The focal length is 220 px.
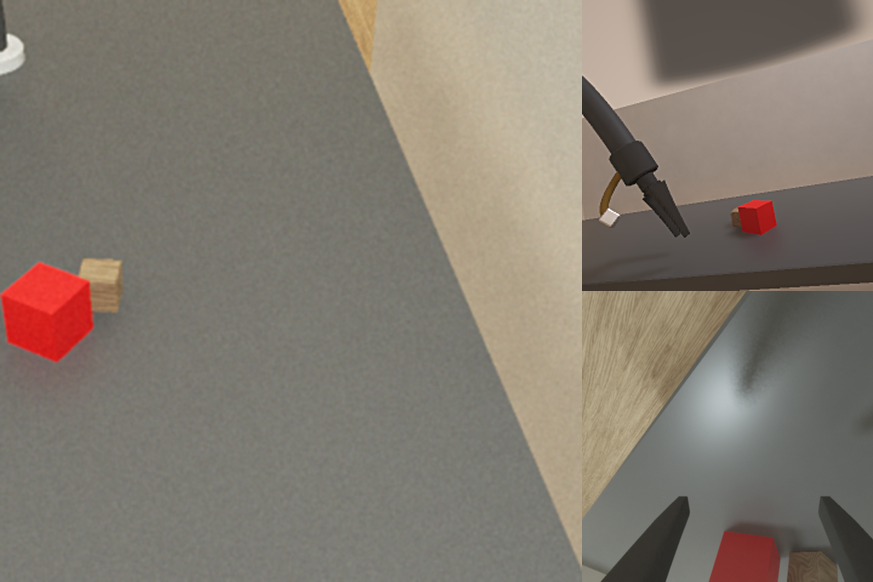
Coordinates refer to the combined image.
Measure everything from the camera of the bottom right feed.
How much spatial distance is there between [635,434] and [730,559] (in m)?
1.519

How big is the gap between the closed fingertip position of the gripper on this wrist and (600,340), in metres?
1.296

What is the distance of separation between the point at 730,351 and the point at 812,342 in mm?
37

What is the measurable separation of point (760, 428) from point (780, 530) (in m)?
0.134

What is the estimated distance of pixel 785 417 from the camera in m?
0.123

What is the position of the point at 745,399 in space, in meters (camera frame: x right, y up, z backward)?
(0.010, 0.020, -0.123)

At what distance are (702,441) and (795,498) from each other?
86 millimetres

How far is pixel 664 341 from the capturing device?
1029 mm

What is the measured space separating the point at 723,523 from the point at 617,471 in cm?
12.2

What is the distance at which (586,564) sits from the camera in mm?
782

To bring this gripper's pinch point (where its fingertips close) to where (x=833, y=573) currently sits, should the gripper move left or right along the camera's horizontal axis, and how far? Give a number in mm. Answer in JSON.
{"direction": "right", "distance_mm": 98}

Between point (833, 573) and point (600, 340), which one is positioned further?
point (600, 340)

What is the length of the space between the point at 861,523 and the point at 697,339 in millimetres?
965

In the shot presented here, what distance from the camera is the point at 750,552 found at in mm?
234

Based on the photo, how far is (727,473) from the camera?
6.99 inches

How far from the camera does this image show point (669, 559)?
9.1cm

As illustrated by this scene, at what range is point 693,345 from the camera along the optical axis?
99.7cm

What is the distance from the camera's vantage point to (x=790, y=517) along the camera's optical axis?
198mm

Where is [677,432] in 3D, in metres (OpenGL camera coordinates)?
(-0.034, 0.003, -0.160)

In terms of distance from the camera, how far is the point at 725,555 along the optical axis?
24.0 centimetres

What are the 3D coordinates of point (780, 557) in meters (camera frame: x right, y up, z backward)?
(0.065, -0.148, -0.271)
